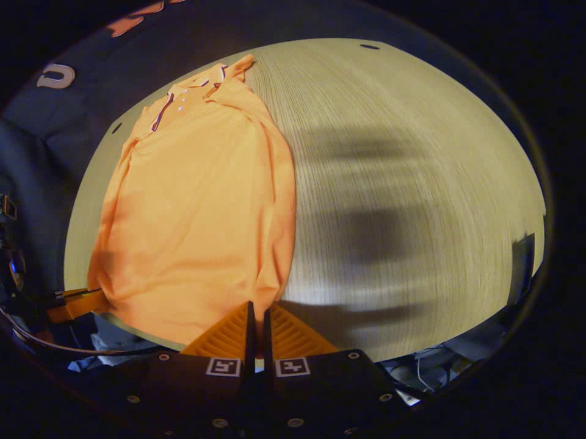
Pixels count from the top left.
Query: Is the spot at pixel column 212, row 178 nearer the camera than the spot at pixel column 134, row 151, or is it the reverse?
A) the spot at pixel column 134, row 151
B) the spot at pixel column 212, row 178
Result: B
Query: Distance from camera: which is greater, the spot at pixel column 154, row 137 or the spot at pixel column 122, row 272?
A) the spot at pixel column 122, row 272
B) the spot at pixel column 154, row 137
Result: B
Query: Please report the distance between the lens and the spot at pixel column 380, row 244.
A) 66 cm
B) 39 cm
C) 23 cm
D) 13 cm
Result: D
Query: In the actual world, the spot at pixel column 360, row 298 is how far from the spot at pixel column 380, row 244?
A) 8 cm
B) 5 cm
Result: B
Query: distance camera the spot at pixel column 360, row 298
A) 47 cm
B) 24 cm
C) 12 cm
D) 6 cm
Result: C
